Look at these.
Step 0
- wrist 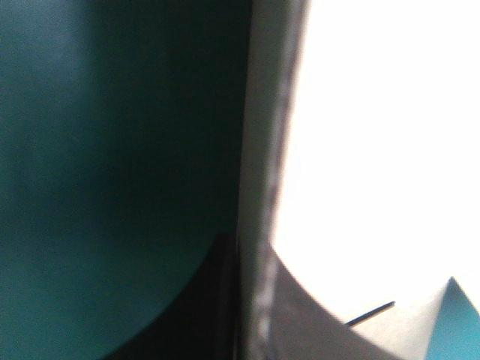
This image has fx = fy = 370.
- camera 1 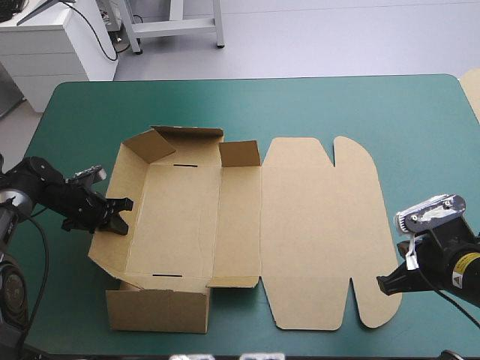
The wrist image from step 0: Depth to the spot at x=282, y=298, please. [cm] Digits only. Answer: 7.9
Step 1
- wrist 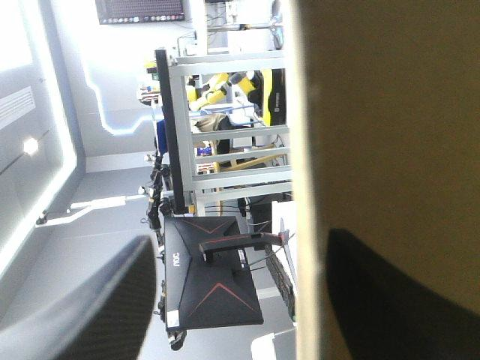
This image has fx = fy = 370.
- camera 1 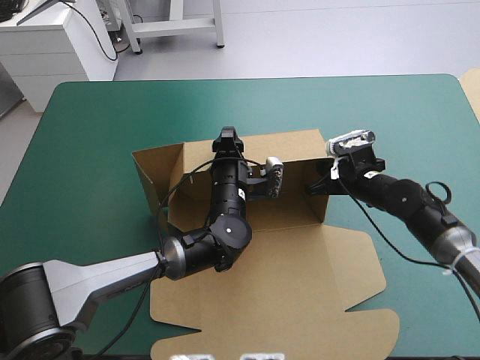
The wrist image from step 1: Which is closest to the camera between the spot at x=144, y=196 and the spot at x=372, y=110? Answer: spot at x=372, y=110
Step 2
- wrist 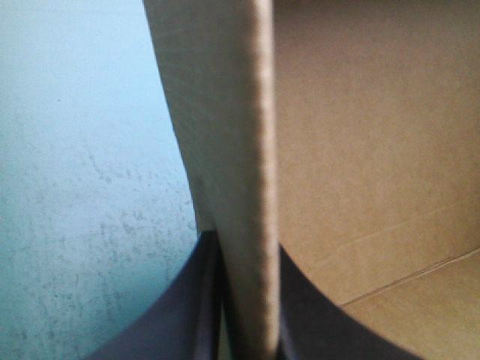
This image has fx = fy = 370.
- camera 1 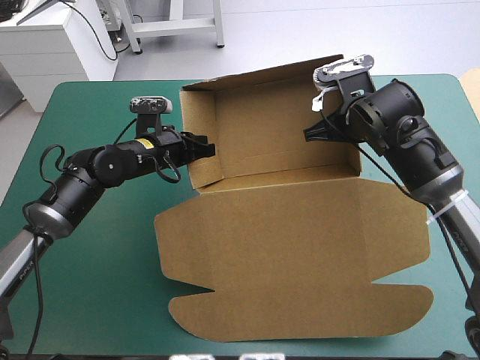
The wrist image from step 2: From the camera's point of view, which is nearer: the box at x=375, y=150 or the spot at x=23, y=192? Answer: box at x=375, y=150
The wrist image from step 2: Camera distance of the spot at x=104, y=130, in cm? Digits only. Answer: 39.1
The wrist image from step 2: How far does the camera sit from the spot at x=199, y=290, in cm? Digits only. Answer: 8.2
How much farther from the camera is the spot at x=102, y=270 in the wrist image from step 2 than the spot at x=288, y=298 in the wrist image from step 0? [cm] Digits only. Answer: 24.4
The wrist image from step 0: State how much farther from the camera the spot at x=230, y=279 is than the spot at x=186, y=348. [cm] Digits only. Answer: 2.9
